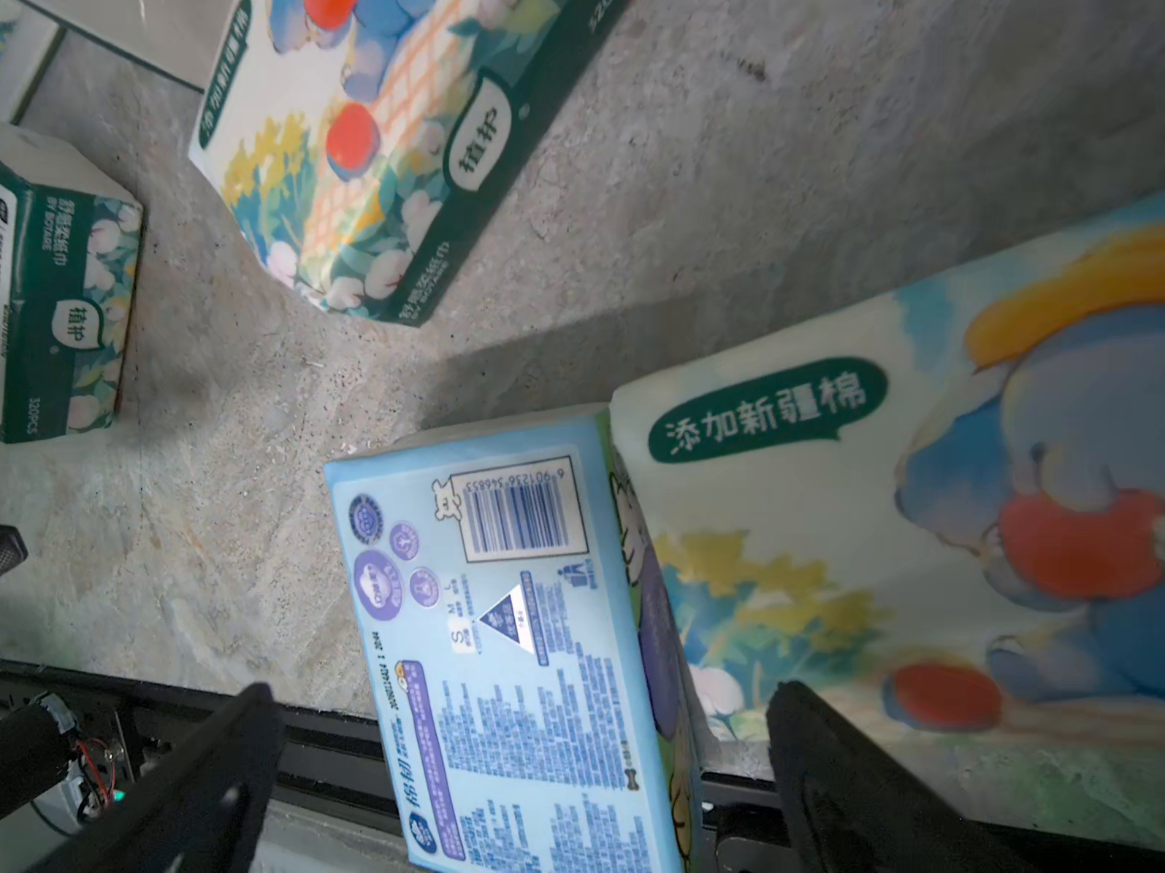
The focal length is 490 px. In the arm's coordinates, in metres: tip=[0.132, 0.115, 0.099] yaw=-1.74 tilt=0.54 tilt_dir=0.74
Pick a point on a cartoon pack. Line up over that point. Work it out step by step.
Cartoon pack: pixel (936, 527)
Where the gripper would land: (583, 611)
Error right in the image ≈ 0.071 m
Error up in the image ≈ 0.033 m
Image right, in the arm's axes = (cos(yaw), sin(yaw)) = (cos(-1.74), sin(-1.74)) = (-0.168, -0.986)
Image up, in the arm's axes = (-sin(yaw), cos(yaw)) = (0.986, -0.168)
Move = error right · image right + error up · image up = 0.071 · (-0.168, -0.986) + 0.033 · (0.986, -0.168) = (0.021, -0.076) m
New position = tip + move = (0.132, 0.115) + (0.021, -0.076) = (0.153, 0.039) m
Distance to move = √(0.021² + (-0.076)²) = 0.079 m
Lined up already (within 0.02 m)? 0.079 ≥ 0.02, so no
